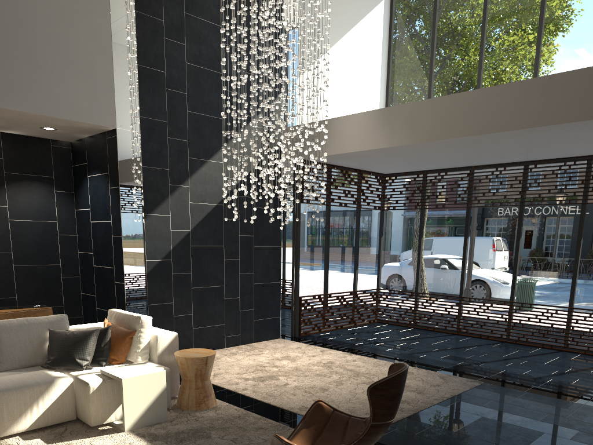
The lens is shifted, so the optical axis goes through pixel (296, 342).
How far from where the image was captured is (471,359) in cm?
692

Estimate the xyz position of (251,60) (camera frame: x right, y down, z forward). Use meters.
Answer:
(-0.56, -3.48, 6.16)

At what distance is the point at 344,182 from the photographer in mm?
8638

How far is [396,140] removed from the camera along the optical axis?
256 inches

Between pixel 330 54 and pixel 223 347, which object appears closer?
pixel 223 347

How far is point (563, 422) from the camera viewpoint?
4.56 meters

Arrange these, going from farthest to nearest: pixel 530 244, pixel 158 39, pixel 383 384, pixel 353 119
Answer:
pixel 530 244 > pixel 353 119 > pixel 158 39 > pixel 383 384

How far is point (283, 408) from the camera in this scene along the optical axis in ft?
15.7

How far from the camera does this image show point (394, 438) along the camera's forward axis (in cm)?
412

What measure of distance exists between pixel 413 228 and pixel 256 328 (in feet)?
11.8

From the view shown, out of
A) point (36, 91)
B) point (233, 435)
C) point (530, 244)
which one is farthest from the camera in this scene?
point (530, 244)

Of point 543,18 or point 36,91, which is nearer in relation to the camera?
point 36,91

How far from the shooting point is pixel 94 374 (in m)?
4.32

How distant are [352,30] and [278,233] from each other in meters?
3.66

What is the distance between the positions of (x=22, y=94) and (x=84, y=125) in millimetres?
705

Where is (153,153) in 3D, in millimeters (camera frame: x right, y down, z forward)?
(-1741, -2298, 6065)

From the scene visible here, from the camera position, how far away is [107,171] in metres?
5.99

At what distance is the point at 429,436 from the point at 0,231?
5.60 m

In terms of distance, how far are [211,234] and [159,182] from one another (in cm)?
99

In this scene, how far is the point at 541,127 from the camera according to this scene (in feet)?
17.4

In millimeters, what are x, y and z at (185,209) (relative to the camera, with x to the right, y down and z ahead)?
(-1451, -1731, 6498)

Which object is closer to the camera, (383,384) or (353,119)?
(383,384)

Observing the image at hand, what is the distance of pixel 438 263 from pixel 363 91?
10.7 feet
